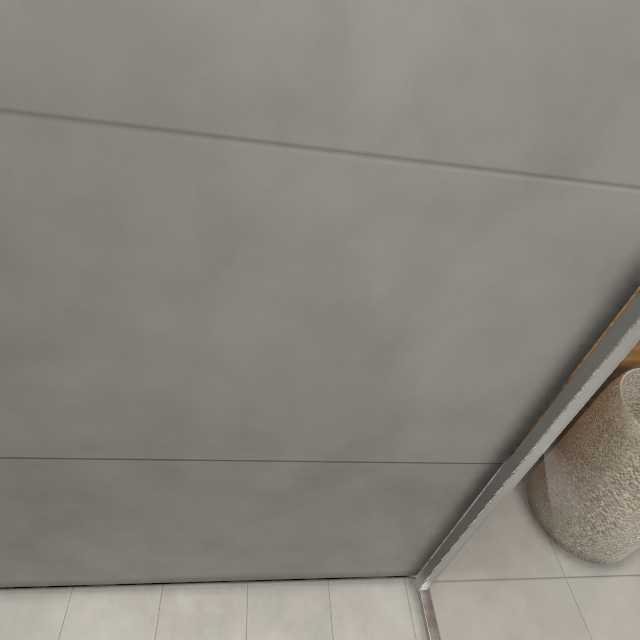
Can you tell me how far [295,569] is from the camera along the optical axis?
126.7cm

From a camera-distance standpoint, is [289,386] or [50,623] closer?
[289,386]

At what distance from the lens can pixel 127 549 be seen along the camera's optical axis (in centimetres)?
110.3

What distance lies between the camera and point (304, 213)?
1.790ft

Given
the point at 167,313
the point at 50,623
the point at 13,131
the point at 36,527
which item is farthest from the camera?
the point at 50,623

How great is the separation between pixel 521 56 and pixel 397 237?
0.715 feet

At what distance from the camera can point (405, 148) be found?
0.503 metres

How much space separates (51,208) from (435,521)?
102.7 centimetres

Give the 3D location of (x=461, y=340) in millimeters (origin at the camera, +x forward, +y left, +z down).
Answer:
(712, -210, 30)

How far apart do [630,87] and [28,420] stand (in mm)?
908

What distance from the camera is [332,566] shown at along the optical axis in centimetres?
127.4

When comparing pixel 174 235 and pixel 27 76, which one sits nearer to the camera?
pixel 27 76

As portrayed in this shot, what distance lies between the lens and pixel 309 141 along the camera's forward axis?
48.9 centimetres

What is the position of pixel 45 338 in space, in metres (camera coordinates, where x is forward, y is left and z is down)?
(0.643, 0.368, 0.025)

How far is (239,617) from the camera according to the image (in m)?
1.225

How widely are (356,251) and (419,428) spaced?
41.4 centimetres

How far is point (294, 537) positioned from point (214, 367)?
62.0 centimetres

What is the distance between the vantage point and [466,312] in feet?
2.209

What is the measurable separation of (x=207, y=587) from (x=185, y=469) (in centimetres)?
56.9

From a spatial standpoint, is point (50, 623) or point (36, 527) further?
point (50, 623)

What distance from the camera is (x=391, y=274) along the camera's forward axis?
616 mm

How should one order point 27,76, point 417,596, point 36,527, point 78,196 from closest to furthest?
point 27,76 → point 78,196 → point 36,527 → point 417,596

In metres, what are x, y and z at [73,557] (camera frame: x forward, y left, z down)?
(1.108, 0.570, 0.550)
